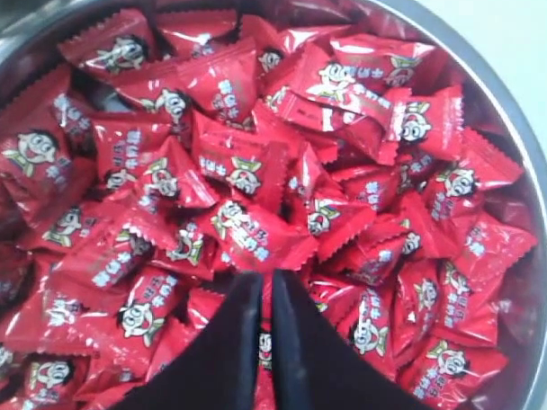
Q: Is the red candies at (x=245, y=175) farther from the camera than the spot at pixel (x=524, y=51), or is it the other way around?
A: spot at pixel (x=524, y=51)
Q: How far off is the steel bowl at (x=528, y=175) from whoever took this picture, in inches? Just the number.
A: 6.5
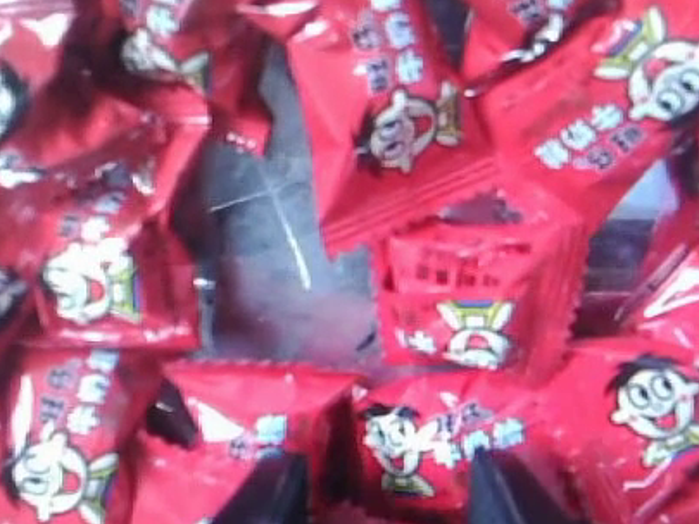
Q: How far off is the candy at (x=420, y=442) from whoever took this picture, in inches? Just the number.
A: 5.1
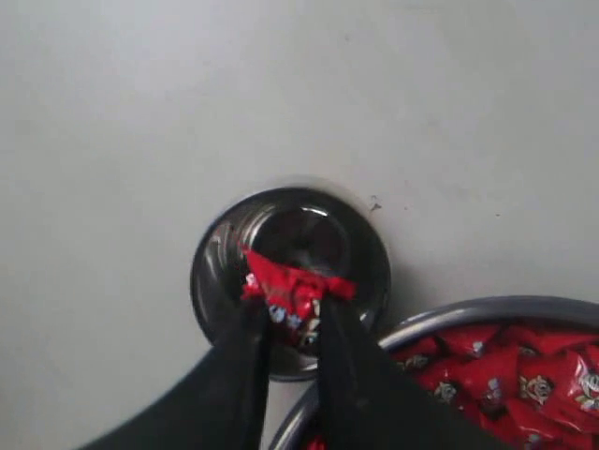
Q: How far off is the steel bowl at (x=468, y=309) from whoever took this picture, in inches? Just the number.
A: 7.6
